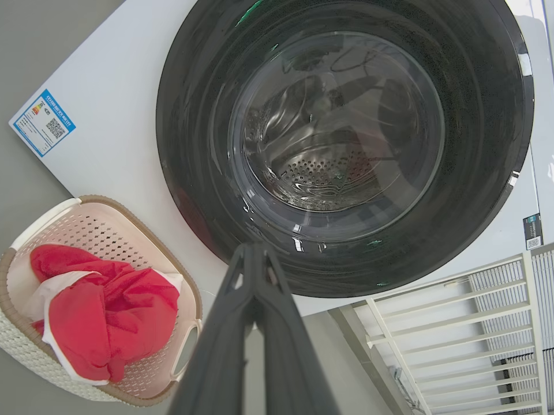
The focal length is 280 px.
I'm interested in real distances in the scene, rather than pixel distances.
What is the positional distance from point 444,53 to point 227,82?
9.85 inches

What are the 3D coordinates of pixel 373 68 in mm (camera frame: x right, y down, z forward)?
(120, -173, 351)

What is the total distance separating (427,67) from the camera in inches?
13.12

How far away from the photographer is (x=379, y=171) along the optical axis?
1.366 feet

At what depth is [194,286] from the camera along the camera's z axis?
0.49 m

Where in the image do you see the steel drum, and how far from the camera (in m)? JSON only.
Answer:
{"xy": [320, 172], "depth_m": 0.435}

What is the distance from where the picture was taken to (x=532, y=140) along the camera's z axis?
353 mm

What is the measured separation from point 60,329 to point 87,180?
27.1 cm

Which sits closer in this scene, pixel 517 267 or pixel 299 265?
pixel 299 265

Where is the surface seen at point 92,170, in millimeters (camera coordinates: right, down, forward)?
(-299, -60, 437)

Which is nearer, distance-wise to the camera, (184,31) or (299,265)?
(184,31)

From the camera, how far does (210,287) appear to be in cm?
54.0

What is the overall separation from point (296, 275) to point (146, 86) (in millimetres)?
350

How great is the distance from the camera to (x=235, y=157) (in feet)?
1.35

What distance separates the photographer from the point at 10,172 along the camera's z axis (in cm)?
40.7

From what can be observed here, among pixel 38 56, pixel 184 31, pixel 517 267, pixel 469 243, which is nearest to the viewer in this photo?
pixel 184 31

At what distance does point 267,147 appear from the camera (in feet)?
1.39

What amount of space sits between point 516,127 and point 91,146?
0.56 metres
